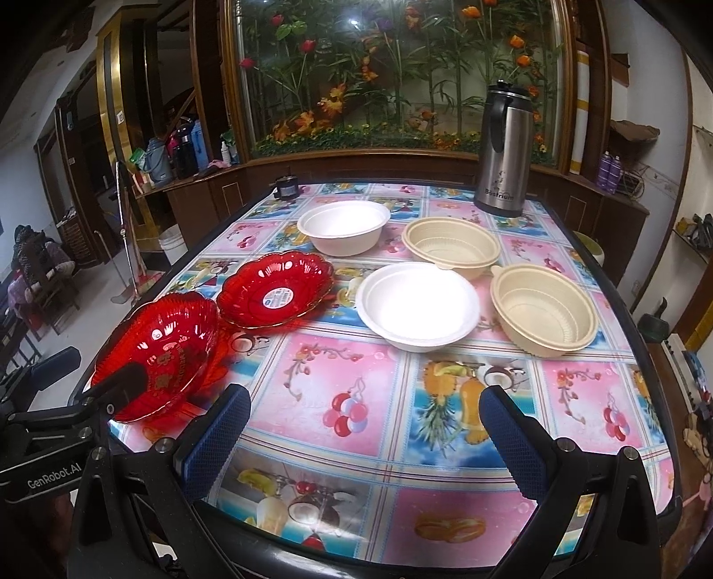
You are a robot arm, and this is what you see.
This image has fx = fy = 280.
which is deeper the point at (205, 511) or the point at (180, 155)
The point at (180, 155)
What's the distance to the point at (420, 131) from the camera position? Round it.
1.18 metres
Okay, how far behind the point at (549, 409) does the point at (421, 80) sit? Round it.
0.79 metres
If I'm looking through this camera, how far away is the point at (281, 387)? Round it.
0.26 metres
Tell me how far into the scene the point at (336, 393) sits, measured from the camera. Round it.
0.25 metres
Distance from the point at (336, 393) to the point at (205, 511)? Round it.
0.17 metres
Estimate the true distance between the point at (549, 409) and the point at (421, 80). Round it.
1.47 metres
